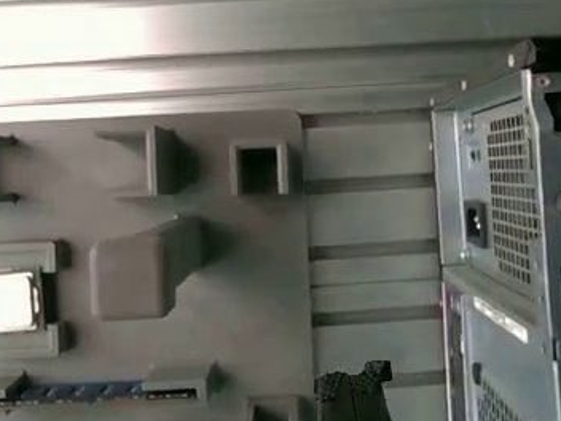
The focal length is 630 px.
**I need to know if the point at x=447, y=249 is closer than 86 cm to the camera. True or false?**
true

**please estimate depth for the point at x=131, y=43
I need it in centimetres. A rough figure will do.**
38 cm

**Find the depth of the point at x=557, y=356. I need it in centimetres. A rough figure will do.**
21 cm

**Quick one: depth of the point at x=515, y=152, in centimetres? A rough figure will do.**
27 cm

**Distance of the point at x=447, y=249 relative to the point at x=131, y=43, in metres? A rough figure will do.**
0.23 m

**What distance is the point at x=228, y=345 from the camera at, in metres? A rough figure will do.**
0.38 m

